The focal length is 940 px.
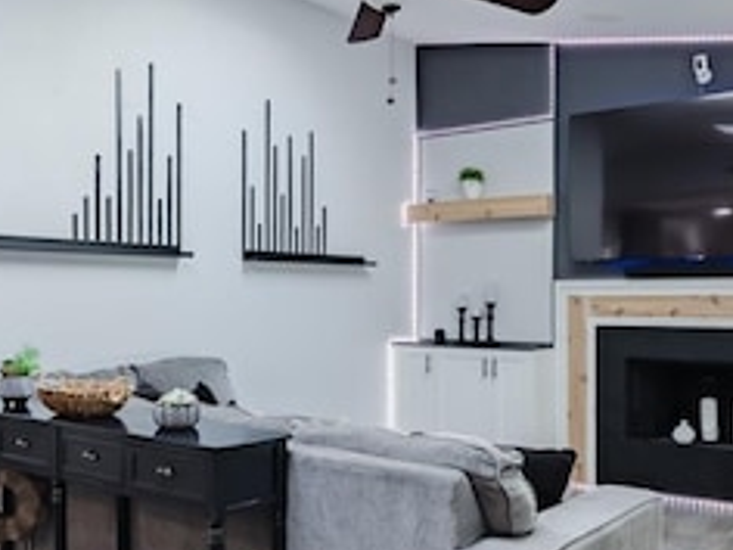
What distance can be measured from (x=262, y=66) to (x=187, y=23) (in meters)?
0.65

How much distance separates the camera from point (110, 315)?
16.1ft

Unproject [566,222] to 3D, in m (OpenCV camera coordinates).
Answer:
(1.38, -0.36, 6.53)

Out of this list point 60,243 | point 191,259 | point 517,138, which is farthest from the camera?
point 517,138

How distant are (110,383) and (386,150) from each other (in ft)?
14.0

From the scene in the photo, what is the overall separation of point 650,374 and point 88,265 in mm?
3598

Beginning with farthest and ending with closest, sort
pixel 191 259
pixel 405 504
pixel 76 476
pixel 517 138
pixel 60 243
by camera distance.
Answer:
pixel 517 138
pixel 191 259
pixel 60 243
pixel 76 476
pixel 405 504

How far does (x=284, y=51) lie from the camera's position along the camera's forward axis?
6.09 meters

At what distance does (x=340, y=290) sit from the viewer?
21.5ft

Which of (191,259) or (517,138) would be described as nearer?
(191,259)

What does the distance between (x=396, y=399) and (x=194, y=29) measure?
120 inches

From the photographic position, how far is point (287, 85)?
6.10 m

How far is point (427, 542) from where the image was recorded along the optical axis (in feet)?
7.81

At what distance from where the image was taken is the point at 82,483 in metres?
2.93

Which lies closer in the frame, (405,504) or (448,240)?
(405,504)

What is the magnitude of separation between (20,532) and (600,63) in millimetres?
4829

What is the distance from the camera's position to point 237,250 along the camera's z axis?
18.8 ft

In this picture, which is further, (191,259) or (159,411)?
(191,259)

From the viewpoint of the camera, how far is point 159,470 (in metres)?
2.63

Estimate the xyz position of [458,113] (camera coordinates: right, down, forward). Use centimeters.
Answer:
(68, -120, 713)

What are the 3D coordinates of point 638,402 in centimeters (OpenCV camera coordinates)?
(176, 83, 611)

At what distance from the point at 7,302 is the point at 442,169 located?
12.2 ft

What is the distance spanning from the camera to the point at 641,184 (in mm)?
6073
